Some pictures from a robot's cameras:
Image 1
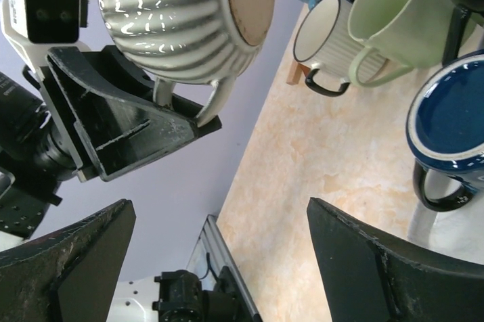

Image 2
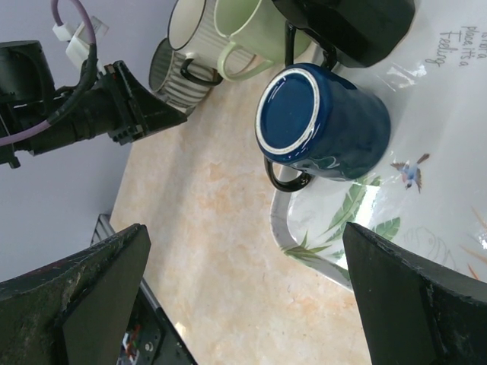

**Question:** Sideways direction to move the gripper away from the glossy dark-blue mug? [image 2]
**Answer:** left

